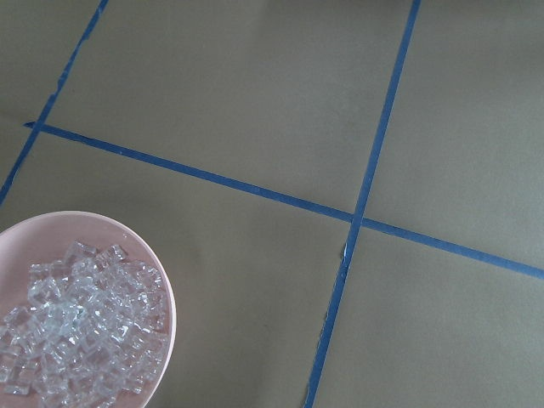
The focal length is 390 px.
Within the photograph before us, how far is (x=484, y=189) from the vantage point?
0.447 m

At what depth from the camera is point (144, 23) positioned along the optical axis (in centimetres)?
52.2

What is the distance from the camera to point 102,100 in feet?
1.612

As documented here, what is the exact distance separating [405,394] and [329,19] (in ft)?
1.486

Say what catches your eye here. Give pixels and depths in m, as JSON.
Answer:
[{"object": "ice", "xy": [76, 339], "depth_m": 0.371}]

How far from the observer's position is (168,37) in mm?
514

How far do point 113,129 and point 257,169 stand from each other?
0.604ft

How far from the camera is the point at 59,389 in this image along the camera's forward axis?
0.363 meters

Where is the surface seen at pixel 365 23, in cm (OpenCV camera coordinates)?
(12.0, -23.4, 51.2)

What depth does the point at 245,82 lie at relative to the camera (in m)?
0.493

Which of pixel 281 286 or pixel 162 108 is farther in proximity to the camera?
pixel 162 108

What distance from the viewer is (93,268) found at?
39.0 centimetres

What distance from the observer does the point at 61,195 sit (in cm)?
45.9

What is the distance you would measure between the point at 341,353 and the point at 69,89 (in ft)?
1.485

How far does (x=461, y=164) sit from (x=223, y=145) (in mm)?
280

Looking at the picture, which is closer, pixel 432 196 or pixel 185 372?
pixel 185 372

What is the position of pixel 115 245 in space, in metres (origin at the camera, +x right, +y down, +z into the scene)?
(-0.158, 0.043, 0.394)

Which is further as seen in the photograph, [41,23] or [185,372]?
[41,23]
